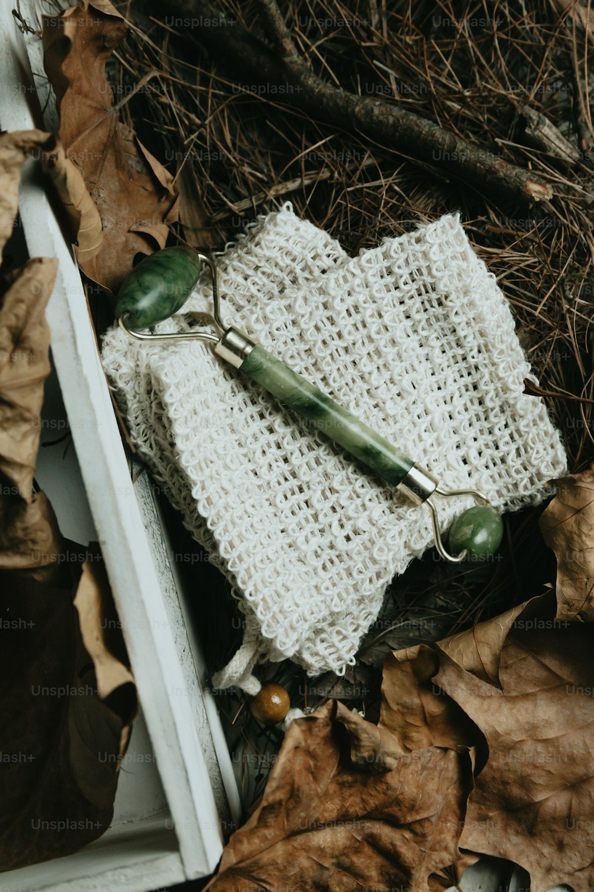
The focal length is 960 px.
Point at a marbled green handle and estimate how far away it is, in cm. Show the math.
Pixel: (326, 415)
Endpoints: (247, 357), (405, 474)
Size in pixels = sqrt((405 - 247)^2 + (474 - 357)^2) = 197 px
Real size ≈ 6.5 cm
Depth = focal length * real size / size in pixels = 960 * 6.5 / 197 = 31.7 cm
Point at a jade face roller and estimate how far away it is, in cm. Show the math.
Pixel: (297, 393)
Endpoints: (135, 270), (498, 546)
Size in pixels = sqrt((498 - 135)^2 + (546 - 270)^2) = 456 px
Real size ≈ 14.9 cm
Depth = focal length * real size / size in pixels = 960 * 14.9 / 456 = 31.4 cm
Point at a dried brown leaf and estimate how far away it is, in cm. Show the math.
Pixel: (106, 642)
Endpoints: (88, 549), (122, 754)
Size in pixels = sqrt((122 - 88)^2 + (754 - 549)^2) = 208 px
Real size ≈ 5.7 cm
Depth = focal length * real size / size in pixels = 960 * 5.7 / 208 = 26.3 cm
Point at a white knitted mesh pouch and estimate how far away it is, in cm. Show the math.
Pixel: (288, 472)
Endpoints: (217, 682), (462, 229)
Size in pixels = sqrt((462 - 217)^2 + (682 - 229)^2) = 515 px
Real size ≈ 17.4 cm
Depth = focal length * real size / size in pixels = 960 * 17.4 / 515 = 32.4 cm
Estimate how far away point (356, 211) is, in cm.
36.4
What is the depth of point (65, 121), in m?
0.30
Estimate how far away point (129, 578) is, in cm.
26.3
